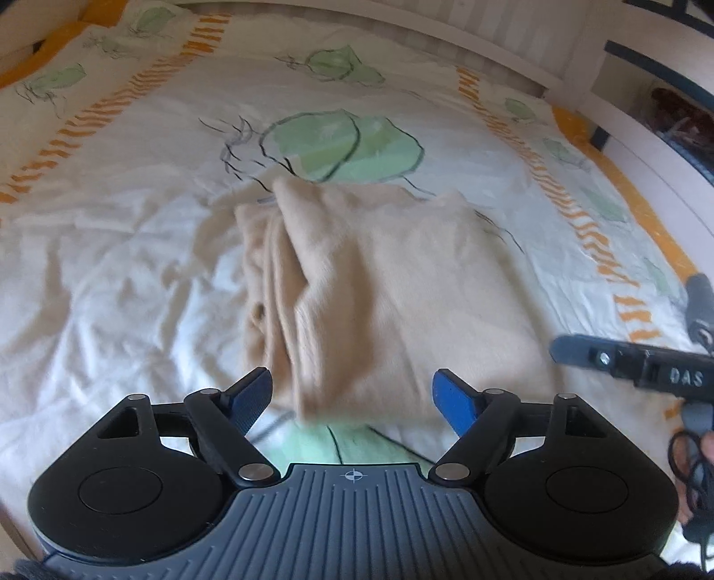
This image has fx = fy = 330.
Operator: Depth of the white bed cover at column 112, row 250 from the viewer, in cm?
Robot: Approximately 21.0 cm.
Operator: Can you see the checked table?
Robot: No.
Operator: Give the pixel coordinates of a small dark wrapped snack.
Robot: I can't spot any small dark wrapped snack.
